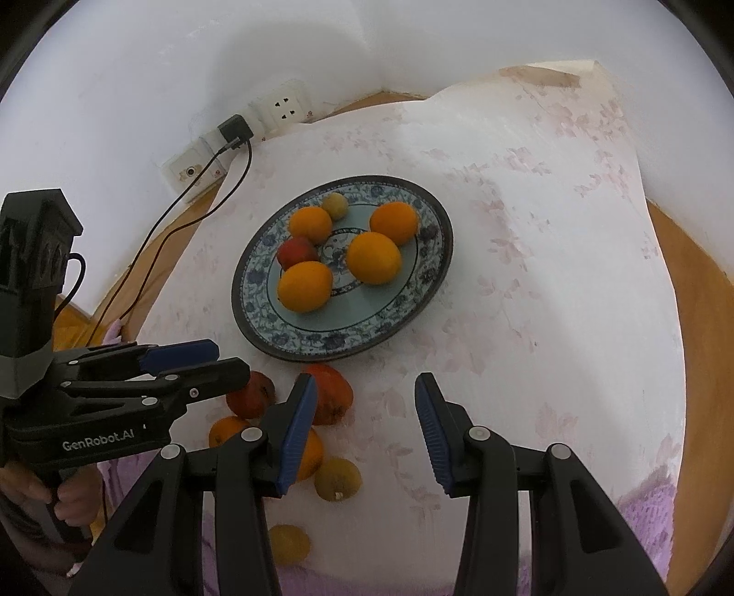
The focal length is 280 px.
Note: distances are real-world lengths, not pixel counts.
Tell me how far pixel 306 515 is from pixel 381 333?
0.120 meters

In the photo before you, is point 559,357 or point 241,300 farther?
point 241,300

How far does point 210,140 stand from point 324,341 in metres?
0.406

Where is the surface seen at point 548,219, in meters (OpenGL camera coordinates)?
(0.144, 0.070, -0.184)

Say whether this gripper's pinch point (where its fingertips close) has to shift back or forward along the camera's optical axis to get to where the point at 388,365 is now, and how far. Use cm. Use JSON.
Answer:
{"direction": "forward", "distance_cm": 3.7}

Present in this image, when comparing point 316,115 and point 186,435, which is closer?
point 186,435

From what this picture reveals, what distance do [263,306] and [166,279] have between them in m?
0.214

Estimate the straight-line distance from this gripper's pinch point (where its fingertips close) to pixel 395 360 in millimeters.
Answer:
40

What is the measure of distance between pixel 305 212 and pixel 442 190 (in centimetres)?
12.1

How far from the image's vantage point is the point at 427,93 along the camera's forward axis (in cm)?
35.3

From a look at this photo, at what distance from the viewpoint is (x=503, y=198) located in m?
0.208

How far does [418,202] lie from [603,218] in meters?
0.166

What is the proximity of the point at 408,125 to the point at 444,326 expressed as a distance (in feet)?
0.922

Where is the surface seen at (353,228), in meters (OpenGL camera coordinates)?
(-0.013, 0.067, -0.229)

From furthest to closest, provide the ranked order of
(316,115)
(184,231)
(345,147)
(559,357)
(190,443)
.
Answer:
(316,115) → (184,231) → (345,147) → (190,443) → (559,357)

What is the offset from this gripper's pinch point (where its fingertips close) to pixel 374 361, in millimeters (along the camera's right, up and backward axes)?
(2, 4, -40)

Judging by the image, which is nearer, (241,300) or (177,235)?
(241,300)

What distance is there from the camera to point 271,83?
0.330 m

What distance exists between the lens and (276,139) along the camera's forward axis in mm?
351

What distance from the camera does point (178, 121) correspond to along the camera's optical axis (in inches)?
11.50

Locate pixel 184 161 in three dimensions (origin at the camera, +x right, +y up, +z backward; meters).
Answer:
(-0.299, 0.238, -0.340)

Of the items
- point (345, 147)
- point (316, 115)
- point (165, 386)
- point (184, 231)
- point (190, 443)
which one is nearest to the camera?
point (165, 386)

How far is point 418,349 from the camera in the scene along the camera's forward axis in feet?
0.543

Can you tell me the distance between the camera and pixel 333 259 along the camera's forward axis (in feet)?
0.712

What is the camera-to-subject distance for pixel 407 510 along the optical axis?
120 mm

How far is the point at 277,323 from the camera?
0.647 feet

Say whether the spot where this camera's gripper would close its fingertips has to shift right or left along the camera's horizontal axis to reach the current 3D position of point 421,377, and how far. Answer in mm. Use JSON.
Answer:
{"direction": "right", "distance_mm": 21}
